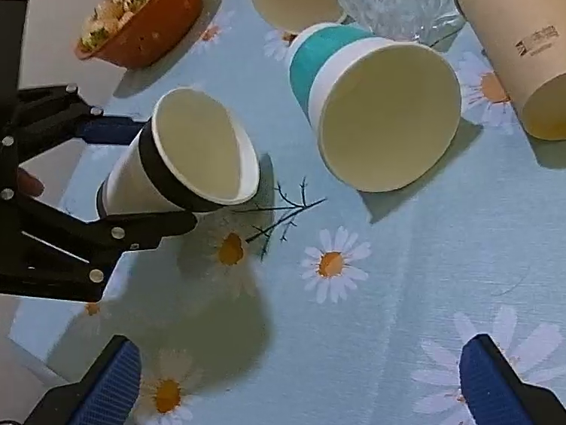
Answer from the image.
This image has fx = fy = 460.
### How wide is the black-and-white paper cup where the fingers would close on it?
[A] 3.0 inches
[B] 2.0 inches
[A] 3.0 inches

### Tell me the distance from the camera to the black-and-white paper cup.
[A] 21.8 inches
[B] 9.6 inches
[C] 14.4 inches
[B] 9.6 inches

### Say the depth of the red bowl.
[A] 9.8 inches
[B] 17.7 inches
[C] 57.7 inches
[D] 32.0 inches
[B] 17.7 inches

